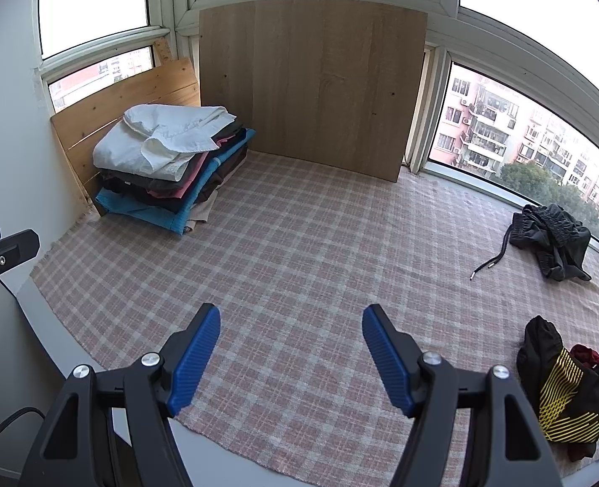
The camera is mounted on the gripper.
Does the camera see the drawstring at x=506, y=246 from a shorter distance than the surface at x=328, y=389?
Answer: no
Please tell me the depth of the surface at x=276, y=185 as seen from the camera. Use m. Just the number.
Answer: 0.521
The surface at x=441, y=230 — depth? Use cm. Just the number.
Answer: 45.0
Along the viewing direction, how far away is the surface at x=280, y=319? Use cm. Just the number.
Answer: 32.2
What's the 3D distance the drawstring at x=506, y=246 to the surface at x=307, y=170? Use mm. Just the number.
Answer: 477
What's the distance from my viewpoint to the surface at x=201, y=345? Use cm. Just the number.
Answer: 9.1
